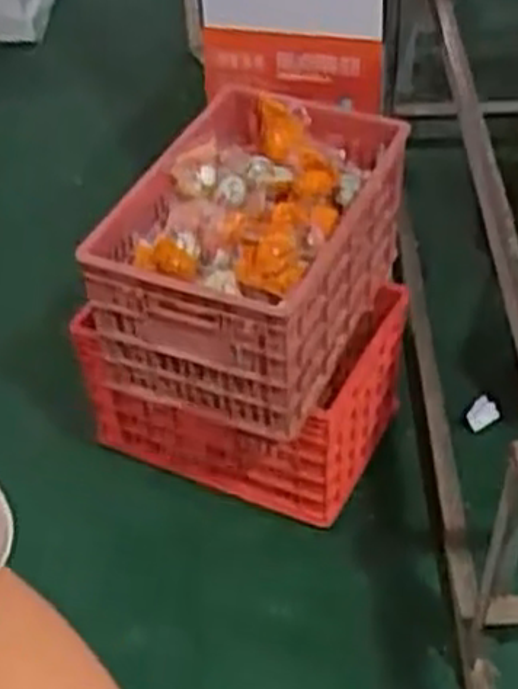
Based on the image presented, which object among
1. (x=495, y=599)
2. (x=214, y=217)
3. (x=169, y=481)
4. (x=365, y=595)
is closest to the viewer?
(x=495, y=599)

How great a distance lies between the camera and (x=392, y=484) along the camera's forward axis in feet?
5.843

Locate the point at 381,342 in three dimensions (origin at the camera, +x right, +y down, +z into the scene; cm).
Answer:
(19.9, -0.3, 164.2)

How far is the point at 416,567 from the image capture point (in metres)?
1.681

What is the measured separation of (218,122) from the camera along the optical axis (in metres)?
1.684

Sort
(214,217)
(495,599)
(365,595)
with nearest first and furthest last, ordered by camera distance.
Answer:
(495,599), (214,217), (365,595)

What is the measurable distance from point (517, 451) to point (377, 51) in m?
0.924

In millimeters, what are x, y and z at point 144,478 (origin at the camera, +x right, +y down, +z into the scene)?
(-204, 243, 1853)

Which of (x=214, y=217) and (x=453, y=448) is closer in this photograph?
(x=214, y=217)

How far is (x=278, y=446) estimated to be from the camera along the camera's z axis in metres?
1.576

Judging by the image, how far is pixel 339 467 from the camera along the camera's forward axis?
1.587 meters

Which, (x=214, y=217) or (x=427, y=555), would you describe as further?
(x=427, y=555)

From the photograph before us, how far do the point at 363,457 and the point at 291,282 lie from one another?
403mm

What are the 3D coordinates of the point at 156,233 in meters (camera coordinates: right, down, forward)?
(-0.144, -0.157, 1.469)

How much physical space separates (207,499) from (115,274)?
57.2 cm

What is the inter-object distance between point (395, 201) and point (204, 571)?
0.713m

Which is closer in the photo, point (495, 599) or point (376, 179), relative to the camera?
point (495, 599)

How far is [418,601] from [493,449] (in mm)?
321

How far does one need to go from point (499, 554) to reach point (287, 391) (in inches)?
13.58

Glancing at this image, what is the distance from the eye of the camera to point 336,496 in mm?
1625

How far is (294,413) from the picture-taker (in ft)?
4.534

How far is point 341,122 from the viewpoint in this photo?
1.638 m

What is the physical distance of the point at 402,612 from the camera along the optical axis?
1.617m
